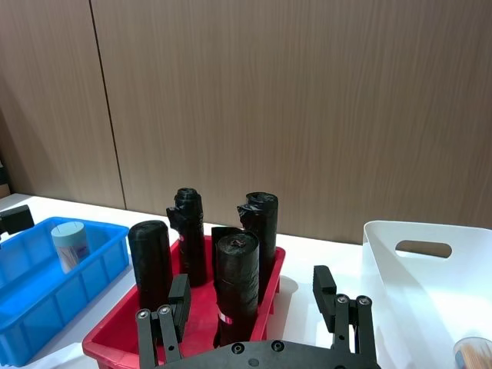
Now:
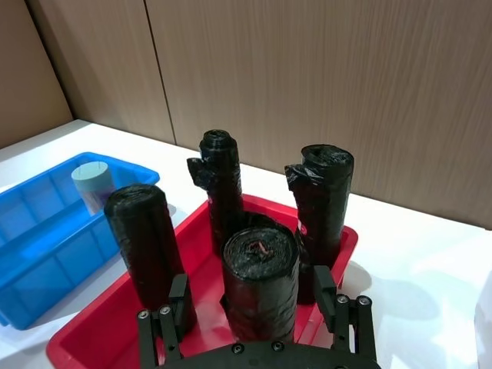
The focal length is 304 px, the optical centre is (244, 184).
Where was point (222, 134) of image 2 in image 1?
[190, 190]
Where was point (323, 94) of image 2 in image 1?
[249, 163]
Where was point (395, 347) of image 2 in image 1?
[318, 321]
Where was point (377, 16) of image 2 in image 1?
[279, 116]
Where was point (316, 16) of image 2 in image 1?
[241, 114]
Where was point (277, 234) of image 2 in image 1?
[244, 235]
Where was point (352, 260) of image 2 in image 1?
[282, 272]
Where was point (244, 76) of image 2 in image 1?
[190, 152]
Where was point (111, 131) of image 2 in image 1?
[56, 202]
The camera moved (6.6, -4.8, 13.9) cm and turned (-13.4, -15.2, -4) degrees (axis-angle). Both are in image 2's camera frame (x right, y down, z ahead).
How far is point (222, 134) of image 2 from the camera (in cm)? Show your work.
In image 1: (190, 190)
Lens distortion: small
Corrected for the turn = (190, 190) rotated by (13.4, 15.2, 4) degrees = (274, 117)
Parallax in x = 274 - 222 = 52 px
Pixels from centre = 274 - 244 = 30 px
Depth = (focal length × move right - pixels from centre × move ahead) / parallax = (304 × 6.6 - 30 × 13.9) / 52 = (2006.4 - 417) / 52 = 1589.4 / 52 = 30.6 cm
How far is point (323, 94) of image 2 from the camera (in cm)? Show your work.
In image 1: (249, 163)
Lens distortion: small
Corrected for the turn = (249, 163) rotated by (13.4, 15.2, 4) degrees = (339, 90)
Parallax in x = 339 - 323 = 16 px
Pixels from centre = 339 - 244 = 95 px
Depth = (focal length × move right - pixels from centre × move ahead) / parallax = (304 × 6.6 - 95 × 13.9) / 16 = (2006.4 - 1320.5) / 16 = 685.9 / 16 = 42.9 cm
